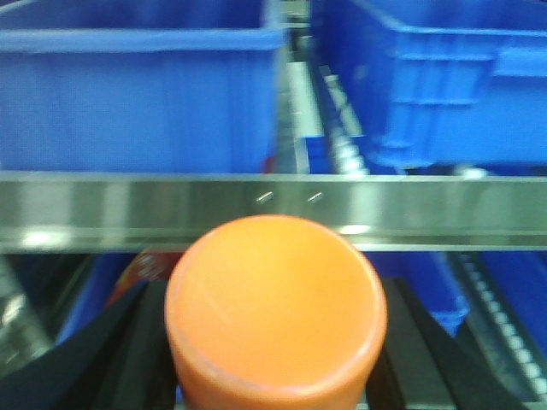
Q: What's the spatial distance between pixel (329, 303) and the smooth orange cylinder at pixel (275, 308), in centimeters? A rough figure will do. Answer in JSON.
A: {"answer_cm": 1}
Q: Pixel (120, 231) is how far from the camera, in centimeters? A rough figure will do. Answer in JSON.
A: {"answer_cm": 48}
Q: Estimate the distance that separates pixel (226, 195) and pixel (174, 226). Measure in centimeters. A rough figure will do. Answer in JSON.
A: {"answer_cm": 7}
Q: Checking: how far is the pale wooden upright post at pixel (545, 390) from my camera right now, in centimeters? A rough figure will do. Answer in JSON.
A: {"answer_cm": null}
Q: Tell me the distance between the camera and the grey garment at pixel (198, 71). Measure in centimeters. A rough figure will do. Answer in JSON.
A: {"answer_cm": null}
